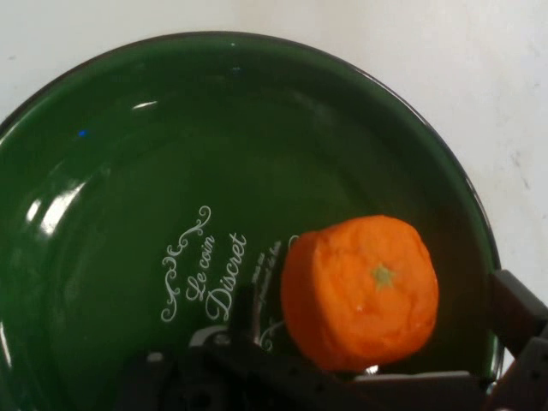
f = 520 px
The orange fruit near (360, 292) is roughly 6.5 cm across.
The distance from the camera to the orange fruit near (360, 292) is 18.9 cm.
